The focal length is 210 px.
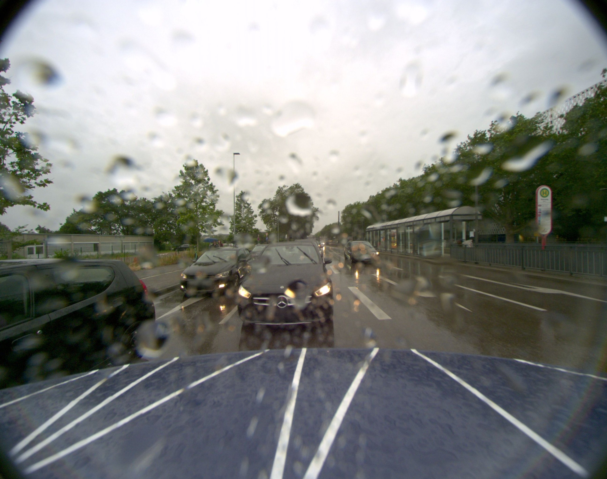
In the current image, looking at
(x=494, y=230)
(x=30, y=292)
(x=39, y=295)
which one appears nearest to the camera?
(x=30, y=292)

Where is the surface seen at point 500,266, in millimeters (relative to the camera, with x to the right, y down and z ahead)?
(8395, 1057, 9145)

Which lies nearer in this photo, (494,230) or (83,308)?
(83,308)

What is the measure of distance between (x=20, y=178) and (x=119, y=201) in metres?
63.3

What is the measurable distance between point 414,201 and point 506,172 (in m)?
25.8

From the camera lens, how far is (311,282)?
394cm

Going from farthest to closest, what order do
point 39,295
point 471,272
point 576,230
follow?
point 576,230
point 471,272
point 39,295

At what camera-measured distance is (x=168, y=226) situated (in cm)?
5343

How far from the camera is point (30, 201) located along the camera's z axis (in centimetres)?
767

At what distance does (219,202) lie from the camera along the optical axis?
1987cm

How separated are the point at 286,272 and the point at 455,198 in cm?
4809

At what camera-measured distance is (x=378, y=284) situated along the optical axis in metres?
7.68

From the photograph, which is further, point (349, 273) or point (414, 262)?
point (414, 262)

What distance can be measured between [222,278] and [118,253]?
43.6m

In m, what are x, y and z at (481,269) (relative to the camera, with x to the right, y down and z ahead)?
(7.94, 1.22, 9.58)

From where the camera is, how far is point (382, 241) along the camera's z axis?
22.5 meters

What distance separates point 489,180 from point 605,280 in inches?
1154

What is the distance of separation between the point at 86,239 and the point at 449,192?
6698 cm

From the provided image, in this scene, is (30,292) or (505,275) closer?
(30,292)

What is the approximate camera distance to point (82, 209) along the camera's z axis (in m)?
58.1

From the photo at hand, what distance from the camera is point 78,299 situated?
8.58ft

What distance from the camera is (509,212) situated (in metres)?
34.1

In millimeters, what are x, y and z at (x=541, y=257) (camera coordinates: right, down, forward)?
(8386, 566, 7536)
